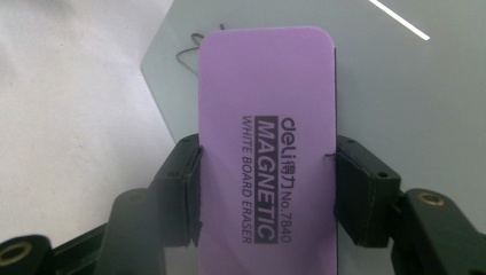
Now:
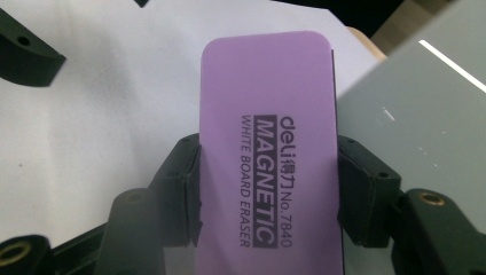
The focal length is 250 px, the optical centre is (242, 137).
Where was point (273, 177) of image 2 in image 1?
moved
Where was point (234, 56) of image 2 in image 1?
moved
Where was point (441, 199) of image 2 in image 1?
on the gripper
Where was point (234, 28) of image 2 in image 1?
out of view
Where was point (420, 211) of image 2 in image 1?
on the gripper
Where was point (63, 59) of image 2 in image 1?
moved
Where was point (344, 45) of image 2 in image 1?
out of view
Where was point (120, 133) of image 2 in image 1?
[60, 29]
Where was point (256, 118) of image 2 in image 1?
moved
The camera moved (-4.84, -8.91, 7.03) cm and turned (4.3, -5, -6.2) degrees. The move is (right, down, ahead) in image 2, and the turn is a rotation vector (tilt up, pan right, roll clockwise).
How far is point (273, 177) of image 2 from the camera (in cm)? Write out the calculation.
Same point in image 1: it moved, so can't triangulate
Estimated depth ≈ 7.5 cm
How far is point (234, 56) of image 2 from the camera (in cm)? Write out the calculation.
Same point in image 1: it moved, so can't triangulate
Estimated depth ≈ 8.3 cm
